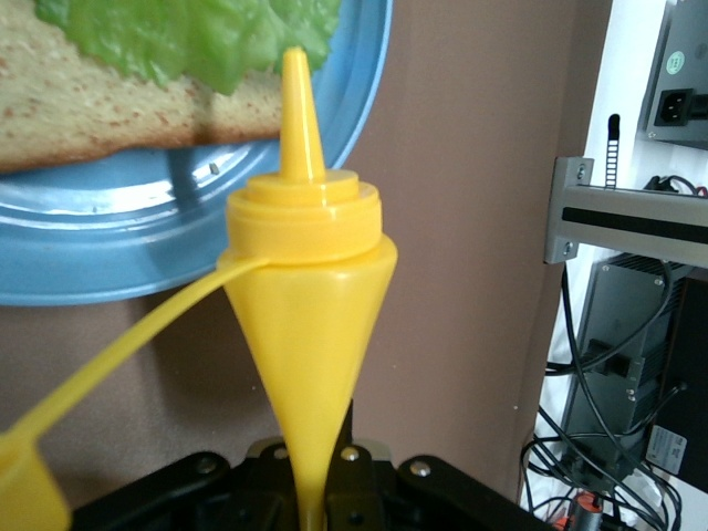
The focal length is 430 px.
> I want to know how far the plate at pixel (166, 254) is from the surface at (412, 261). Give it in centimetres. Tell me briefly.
About 13.9 cm.
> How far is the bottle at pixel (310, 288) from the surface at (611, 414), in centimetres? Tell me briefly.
It comes to 44.4 cm.
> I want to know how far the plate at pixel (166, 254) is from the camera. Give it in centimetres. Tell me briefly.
Roughly 13.9 cm.
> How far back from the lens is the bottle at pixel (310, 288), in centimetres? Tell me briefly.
9.7 cm from the camera.
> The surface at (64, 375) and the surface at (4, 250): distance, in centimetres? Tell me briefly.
I'd say 5.2 cm.
